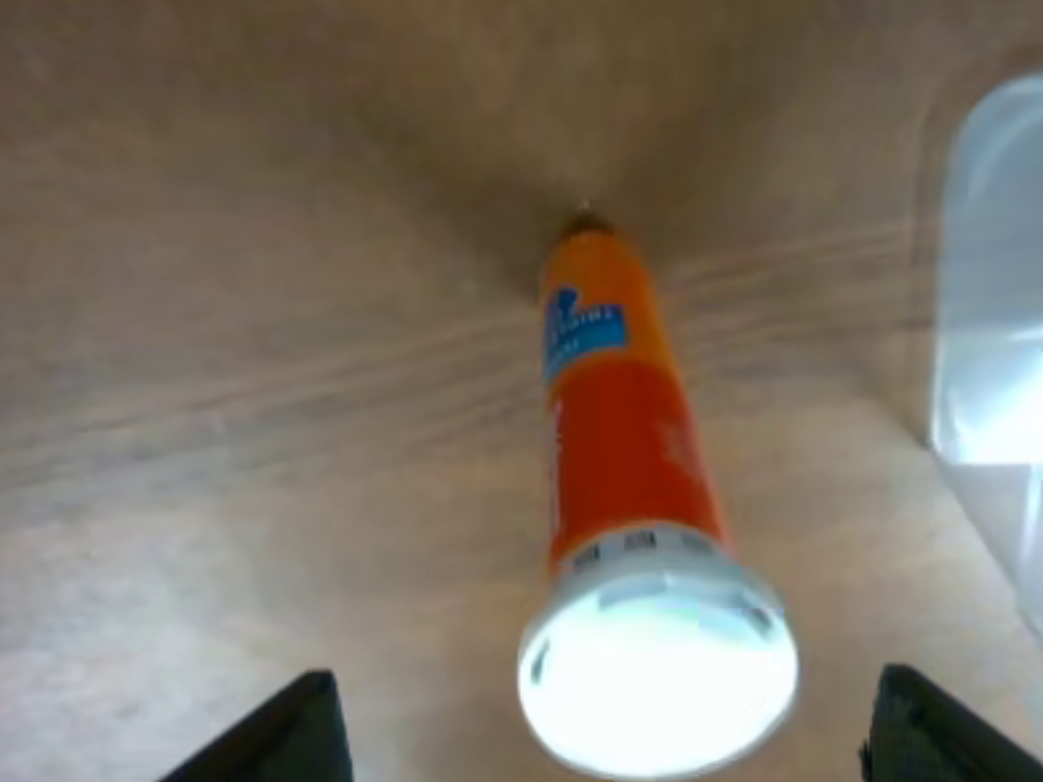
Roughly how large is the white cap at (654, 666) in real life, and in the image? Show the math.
Real span ≈ 3.5 cm
Edges: (521, 689), (792, 644)
Apparent span = sqrt((792 - 521)^2 + (689 - 644)^2) = 275 px
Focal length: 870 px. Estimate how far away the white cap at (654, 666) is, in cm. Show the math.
Distance from the camera = focal length * real span / apparent span = 870 * 3.5 / 275 = 11.1 cm
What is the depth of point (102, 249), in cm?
21.5
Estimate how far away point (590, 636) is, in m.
0.107
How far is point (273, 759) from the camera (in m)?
0.076
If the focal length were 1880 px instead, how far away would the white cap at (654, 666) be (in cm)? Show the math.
Distance from the camera = focal length * real span / apparent span = 1880 * 3.5 / 275 = 23.9 cm
